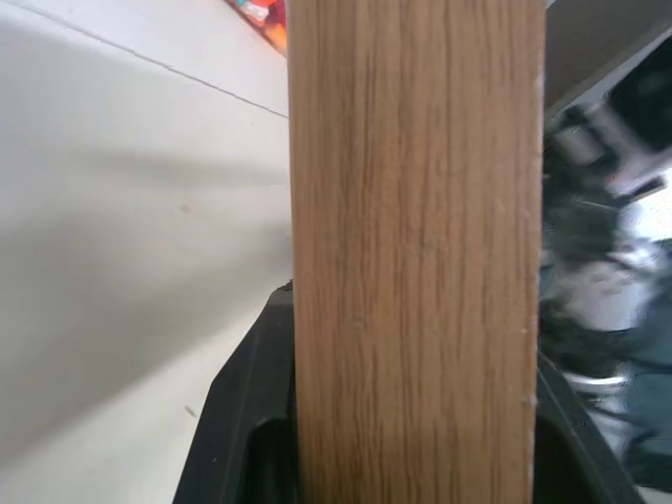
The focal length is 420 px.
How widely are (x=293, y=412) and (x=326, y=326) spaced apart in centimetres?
1.4

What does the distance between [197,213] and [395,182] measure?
21.6cm

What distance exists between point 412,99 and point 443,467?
5.2 centimetres

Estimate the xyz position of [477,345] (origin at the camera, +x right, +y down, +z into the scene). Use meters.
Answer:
(0.019, 0.013, 0.057)

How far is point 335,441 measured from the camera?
0.190ft

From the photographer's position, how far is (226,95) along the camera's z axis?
360 mm

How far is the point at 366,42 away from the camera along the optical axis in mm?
56

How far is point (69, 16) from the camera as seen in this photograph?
0.227m

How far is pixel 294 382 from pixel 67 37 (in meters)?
0.250

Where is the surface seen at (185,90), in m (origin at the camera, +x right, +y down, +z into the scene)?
(-0.111, -0.120, 0.303)

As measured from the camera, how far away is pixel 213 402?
0.062 m

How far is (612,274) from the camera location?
0.836ft

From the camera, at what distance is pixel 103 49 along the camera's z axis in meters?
0.242

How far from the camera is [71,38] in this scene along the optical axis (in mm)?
223

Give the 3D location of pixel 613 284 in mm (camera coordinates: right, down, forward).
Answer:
(177, 19, 260)

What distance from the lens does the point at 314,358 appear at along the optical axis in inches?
2.28

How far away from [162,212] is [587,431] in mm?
216
